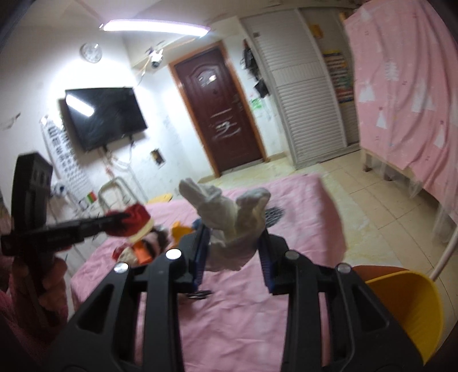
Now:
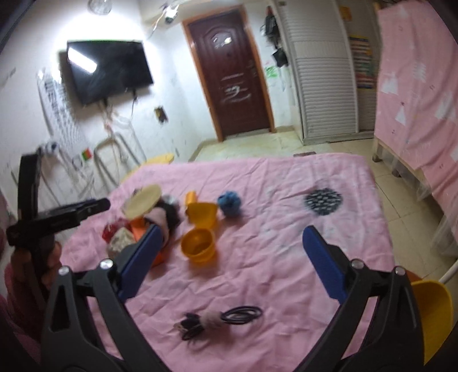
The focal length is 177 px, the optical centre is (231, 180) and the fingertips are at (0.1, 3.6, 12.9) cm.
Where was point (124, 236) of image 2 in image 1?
[128, 253]
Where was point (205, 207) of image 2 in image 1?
[184, 230]
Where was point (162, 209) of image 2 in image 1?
[155, 233]
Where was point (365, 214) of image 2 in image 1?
[303, 222]
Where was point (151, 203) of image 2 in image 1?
[147, 230]
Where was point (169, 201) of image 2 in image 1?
[160, 229]
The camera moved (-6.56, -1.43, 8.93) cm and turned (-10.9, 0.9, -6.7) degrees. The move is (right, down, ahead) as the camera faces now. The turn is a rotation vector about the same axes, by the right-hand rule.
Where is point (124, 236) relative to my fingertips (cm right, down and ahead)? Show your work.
Same point in image 1: (128, 253)
Lens distortion: too large to triangulate
Estimated depth: about 19.0 cm
Right of the camera: about -14.0 cm
Down from the camera: about 7.3 cm
Offset = (right, down, depth) - fingertips = (-14.0, 7.3, 19.0) - (0.1, 3.6, 12.9) = (-14.1, 3.7, 6.1) cm
Between the fingers? no
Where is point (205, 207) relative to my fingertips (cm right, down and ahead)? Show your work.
Same point in image 1: (184, 230)
Lens distortion: too large to triangulate
Estimated depth: about 22.2 cm
Right of the camera: about -3.4 cm
Down from the camera: about 3.5 cm
Offset = (right, down, depth) - fingertips = (-3.4, 3.5, 22.2) - (0.1, 3.6, 12.9) = (-3.5, -0.1, 9.3) cm
Between the fingers? no
